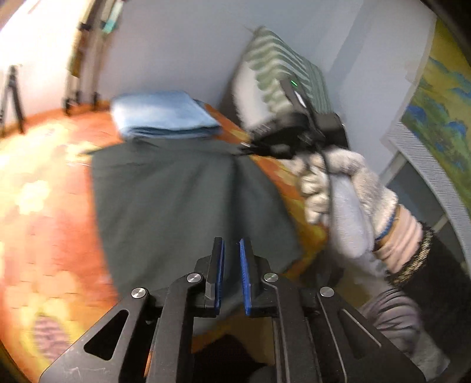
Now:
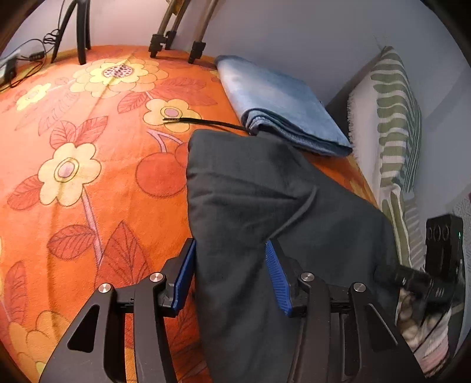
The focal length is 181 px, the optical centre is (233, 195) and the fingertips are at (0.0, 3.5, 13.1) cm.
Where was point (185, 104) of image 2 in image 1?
[90, 142]
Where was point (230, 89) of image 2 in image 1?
[117, 121]
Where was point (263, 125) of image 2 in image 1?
[136, 138]
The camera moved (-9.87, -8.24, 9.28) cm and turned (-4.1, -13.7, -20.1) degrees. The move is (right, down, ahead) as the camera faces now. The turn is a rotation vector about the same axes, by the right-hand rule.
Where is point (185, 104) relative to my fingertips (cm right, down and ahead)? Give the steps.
In image 1: (90, 142)
Lens distortion: too large to triangulate
Estimated depth: about 20.3 cm
Right of the camera: about -6.0 cm
Down from the camera: about -11.5 cm
From the fingertips = (right, down, depth) - fingertips = (-6.0, -11.5, 20.3) - (0.0, 3.5, 13.1) = (-6.0, -15.0, 7.2) cm
Between the fingers? no
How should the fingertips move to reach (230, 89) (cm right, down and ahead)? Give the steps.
In image 1: (117, 121)
Lens distortion: too large to triangulate
Estimated depth: about 25.2 cm
Right of the camera: about -0.5 cm
Down from the camera: about -16.8 cm
From the fingertips = (right, down, depth) - fingertips = (-0.5, -16.8, 25.2) - (0.0, 3.5, 13.1) = (-0.5, -20.3, 12.1) cm
Between the fingers? no
